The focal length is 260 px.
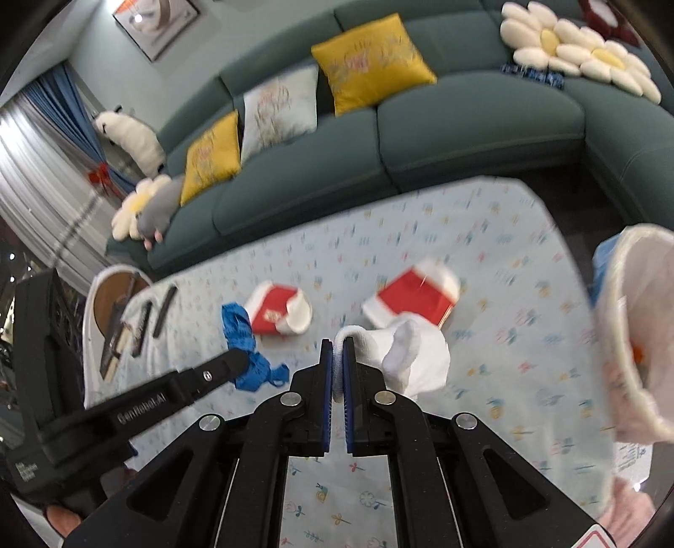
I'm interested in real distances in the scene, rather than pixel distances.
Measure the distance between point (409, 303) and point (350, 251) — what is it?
15.5 centimetres

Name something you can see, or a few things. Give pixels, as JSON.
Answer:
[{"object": "white crumpled tissue", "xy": [413, 354]}]

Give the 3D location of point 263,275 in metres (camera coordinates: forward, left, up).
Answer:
(0.452, 0.134, 0.014)

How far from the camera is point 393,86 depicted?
0.771 m

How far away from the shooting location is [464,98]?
579 mm

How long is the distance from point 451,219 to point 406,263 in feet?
0.306

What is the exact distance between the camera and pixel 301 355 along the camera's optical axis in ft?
1.052

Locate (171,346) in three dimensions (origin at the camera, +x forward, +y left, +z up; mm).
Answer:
(477, 365, -137)

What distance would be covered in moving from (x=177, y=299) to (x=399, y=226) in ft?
1.793

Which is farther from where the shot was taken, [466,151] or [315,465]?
[466,151]

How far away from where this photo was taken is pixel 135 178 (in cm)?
148.3

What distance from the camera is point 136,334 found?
0.590 meters

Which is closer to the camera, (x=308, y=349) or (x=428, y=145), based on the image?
(x=308, y=349)

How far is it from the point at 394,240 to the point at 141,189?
1811mm

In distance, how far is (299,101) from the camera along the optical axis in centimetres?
87.5

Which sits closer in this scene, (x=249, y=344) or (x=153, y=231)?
(x=249, y=344)

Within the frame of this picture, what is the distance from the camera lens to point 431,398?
222mm

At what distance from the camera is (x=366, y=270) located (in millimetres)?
348
